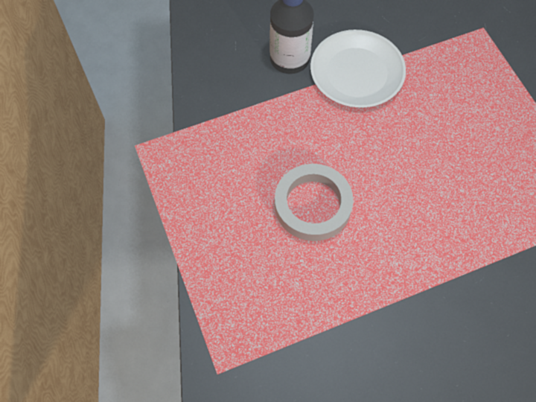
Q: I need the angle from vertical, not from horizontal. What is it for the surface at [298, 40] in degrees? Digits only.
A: 0
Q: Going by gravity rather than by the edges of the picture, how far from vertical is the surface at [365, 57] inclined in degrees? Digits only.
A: 90
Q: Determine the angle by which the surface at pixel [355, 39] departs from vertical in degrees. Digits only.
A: 64
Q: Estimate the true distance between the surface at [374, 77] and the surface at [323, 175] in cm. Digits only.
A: 20.5
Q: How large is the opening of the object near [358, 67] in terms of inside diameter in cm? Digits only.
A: 13.9
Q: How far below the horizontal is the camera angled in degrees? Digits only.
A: 65
